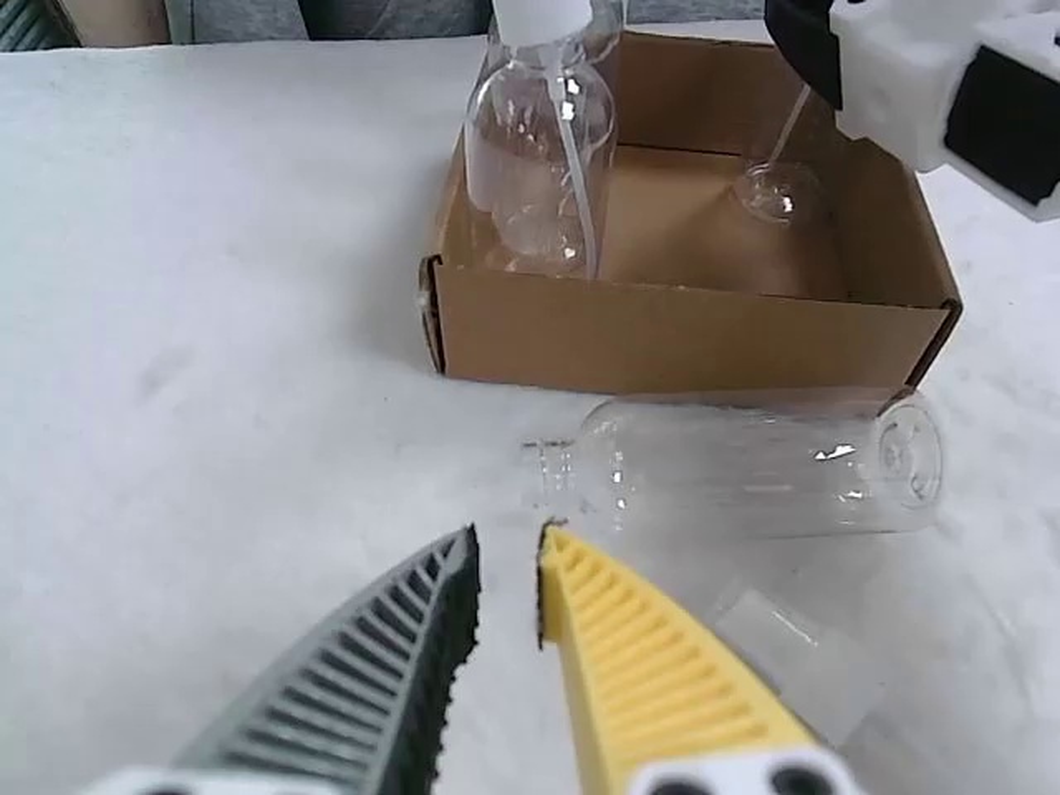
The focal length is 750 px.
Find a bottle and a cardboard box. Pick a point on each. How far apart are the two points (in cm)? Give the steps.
Bottle: pixel (683, 471), depth ≈ 22.1 cm
Cardboard box: pixel (708, 297), depth ≈ 20.5 cm
Difference in the image plane ≈ 4.9 cm
Depth difference = 22.1 - 20.5 = 1.6 cm
Total distance = sqrt(difference in the image plane^2 + depth difference^2) = sqrt(4.9^2 + 1.6^2) = 5.2 cm
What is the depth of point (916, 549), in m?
0.207
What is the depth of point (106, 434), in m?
0.227
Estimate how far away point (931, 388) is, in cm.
24.4
